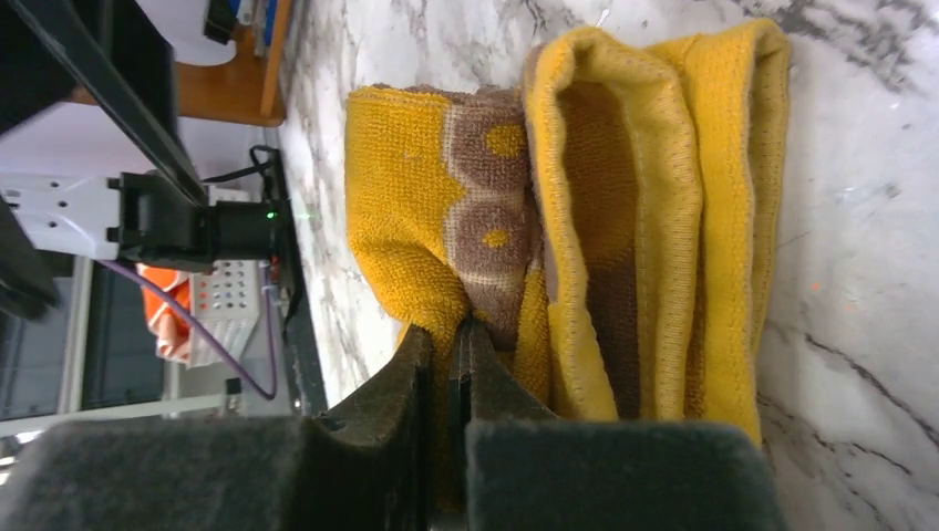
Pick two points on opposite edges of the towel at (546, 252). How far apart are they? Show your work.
True span ≈ 10.3 cm
Opposite edges: (365, 276), (774, 222)
Span in the image = √((774 − 365)² + (276 − 222)²) = 413 px
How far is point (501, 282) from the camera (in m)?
0.126
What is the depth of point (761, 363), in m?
0.101
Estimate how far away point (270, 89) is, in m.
0.472
